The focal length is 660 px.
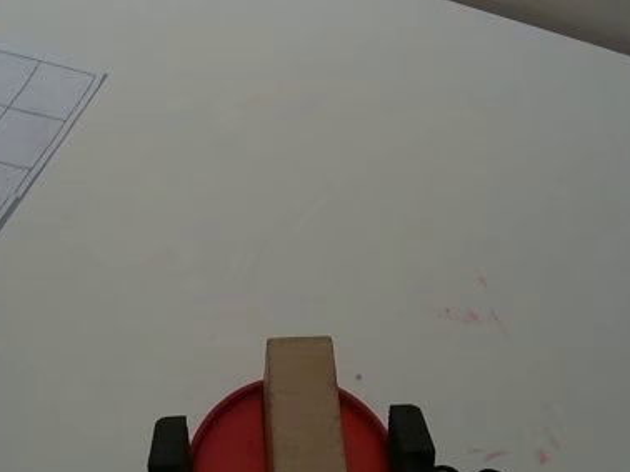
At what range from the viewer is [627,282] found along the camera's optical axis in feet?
0.85

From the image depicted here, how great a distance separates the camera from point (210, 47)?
11.99 inches

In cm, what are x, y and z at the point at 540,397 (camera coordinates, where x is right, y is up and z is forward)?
(7.7, -5.5, 22.6)

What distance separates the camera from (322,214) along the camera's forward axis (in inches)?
10.27

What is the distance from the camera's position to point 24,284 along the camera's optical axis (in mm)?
224

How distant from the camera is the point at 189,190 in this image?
0.26 meters

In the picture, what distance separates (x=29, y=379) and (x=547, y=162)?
22.4 centimetres

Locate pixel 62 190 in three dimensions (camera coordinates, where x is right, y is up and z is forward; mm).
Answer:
(-98, 18, 250)

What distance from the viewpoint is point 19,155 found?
256mm

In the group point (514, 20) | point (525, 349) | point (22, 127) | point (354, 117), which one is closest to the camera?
point (525, 349)

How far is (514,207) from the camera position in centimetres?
27.5

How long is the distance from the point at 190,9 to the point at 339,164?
0.11 m

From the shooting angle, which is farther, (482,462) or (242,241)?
(242,241)

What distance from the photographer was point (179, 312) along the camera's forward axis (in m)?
0.23

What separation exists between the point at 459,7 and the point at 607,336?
18.0cm

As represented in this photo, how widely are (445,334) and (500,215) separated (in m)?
0.06

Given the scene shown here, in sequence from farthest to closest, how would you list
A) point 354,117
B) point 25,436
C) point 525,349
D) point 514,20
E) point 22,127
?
point 514,20 → point 354,117 → point 22,127 → point 525,349 → point 25,436

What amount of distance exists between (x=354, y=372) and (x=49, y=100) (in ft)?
0.56

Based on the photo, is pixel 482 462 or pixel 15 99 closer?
pixel 482 462

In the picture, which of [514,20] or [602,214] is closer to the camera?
[602,214]

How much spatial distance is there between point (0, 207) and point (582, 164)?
0.24 meters

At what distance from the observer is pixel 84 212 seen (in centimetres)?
24.5

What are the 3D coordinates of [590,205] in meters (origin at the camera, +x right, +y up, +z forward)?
(0.114, 0.012, 0.280)
